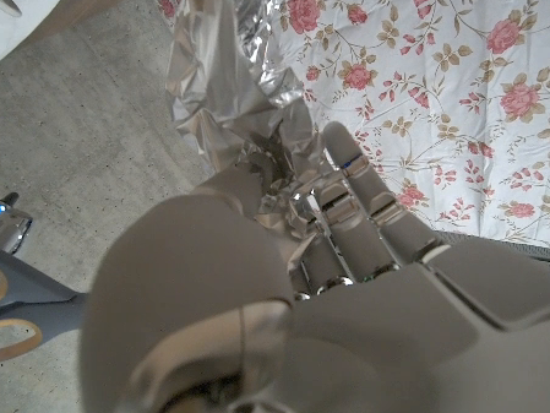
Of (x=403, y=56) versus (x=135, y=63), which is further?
(x=135, y=63)

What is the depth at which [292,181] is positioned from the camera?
0.124m

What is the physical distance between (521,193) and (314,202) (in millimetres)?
739

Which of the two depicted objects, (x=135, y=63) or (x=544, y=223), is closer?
(x=544, y=223)

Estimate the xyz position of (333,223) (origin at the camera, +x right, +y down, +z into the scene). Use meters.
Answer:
(0.027, 0.007, 0.119)

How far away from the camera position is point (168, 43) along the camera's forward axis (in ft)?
3.320

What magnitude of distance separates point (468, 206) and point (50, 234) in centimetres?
115.7

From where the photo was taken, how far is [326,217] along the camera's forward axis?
121 millimetres

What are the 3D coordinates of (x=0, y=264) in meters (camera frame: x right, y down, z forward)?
(-0.153, 0.030, 0.165)

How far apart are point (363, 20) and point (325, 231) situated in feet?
1.993

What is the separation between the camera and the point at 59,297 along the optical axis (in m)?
0.179

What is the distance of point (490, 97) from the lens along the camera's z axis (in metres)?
0.518

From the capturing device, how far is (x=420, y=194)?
777mm

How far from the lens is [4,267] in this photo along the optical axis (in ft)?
0.546

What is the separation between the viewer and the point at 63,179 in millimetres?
820

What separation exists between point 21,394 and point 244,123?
41.38 inches

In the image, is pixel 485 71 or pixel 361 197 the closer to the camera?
pixel 361 197
